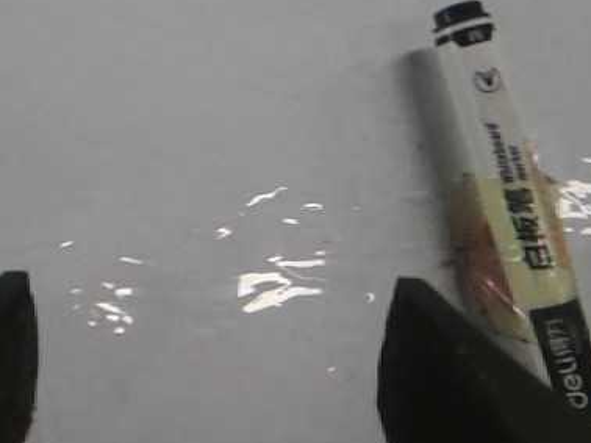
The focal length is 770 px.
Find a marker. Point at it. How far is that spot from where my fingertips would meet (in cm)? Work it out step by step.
Where the fingertips would meet: at (210, 329), depth ≈ 11.6 cm
Marker: at (516, 270), depth ≈ 18.9 cm
Forward = object depth − fingertip depth = 18.9 − 11.6 = 7.3 cm
Right of the fingertips ≈ 7.4 cm
Down from the fingertips ≈ 0.6 cm
Total distance = √(forward² + right² + down²) = √(7.3² + 7.4² + 0.6²) = 10.4 cm
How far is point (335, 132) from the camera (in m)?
0.204
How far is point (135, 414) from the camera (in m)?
0.183
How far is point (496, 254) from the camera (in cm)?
19.4
